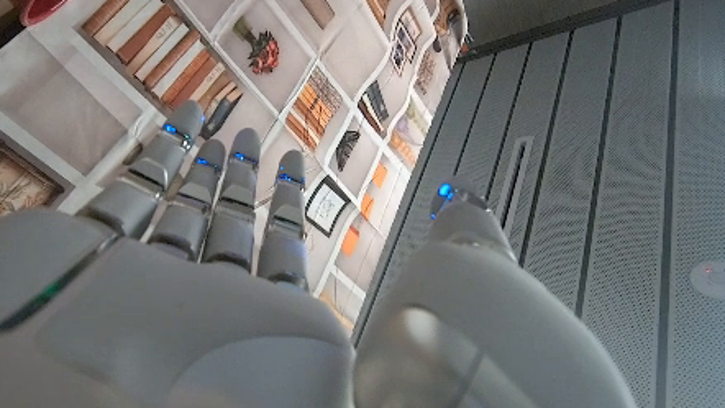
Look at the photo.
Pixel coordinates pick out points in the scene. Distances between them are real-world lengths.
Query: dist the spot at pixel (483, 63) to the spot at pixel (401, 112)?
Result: approx. 162.7cm
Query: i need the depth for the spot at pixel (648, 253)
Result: approx. 139.2cm
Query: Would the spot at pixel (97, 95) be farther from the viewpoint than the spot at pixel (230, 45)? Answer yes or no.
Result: no
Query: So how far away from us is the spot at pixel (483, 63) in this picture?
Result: approx. 242.8cm
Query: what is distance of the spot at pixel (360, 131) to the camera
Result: approx. 93.4cm
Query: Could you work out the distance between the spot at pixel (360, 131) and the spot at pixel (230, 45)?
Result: approx. 39.1cm
